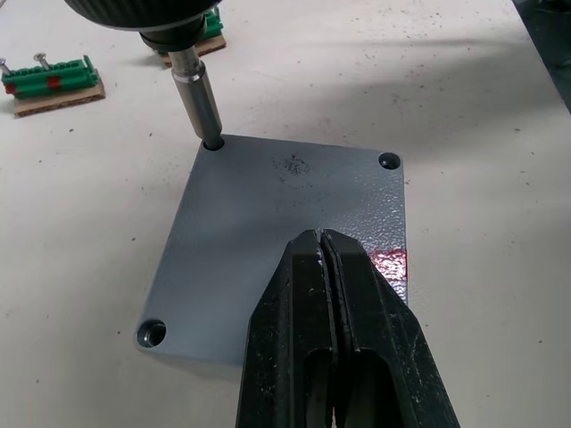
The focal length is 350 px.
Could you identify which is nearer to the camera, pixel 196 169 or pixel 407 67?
pixel 196 169

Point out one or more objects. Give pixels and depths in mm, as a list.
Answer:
- lid [284,234]: 105 mm

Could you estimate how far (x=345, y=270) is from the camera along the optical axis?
0.241 ft

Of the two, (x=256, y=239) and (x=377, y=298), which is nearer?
(x=377, y=298)

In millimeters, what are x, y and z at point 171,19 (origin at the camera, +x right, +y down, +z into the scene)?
(-24, -40, 72)

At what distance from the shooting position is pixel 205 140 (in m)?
0.119

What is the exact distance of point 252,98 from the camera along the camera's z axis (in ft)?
0.688

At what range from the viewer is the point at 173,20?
72mm

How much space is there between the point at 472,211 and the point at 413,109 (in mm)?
72

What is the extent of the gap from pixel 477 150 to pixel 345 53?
10.5 cm

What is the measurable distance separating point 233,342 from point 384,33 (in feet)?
0.768

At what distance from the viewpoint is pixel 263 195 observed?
0.111 m

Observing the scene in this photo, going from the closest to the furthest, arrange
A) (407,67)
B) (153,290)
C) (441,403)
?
1. (441,403)
2. (153,290)
3. (407,67)

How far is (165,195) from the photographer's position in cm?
17.6

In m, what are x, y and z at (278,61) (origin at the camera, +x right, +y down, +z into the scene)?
(-0.006, -0.098, 0.227)

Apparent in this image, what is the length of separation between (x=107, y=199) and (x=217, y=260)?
0.103 metres

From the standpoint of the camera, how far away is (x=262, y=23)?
0.809ft

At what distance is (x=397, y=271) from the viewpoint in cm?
9.9
